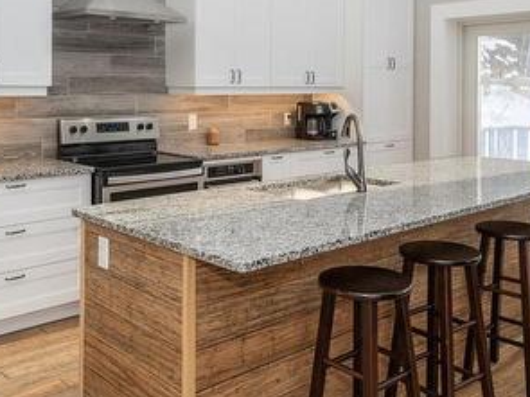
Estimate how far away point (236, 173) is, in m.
4.48
